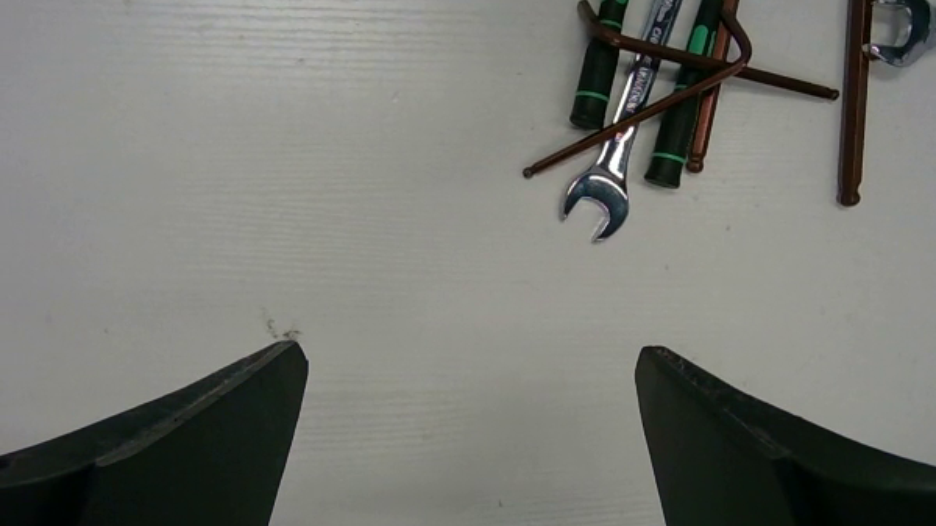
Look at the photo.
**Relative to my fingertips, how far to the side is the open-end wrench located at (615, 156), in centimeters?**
6.5 to the right

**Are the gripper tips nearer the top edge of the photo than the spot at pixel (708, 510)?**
yes

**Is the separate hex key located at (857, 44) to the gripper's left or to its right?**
right

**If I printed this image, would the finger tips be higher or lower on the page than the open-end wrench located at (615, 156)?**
lower

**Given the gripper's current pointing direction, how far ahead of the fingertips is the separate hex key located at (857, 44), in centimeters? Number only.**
21.3

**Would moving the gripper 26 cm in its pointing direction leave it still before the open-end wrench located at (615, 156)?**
no

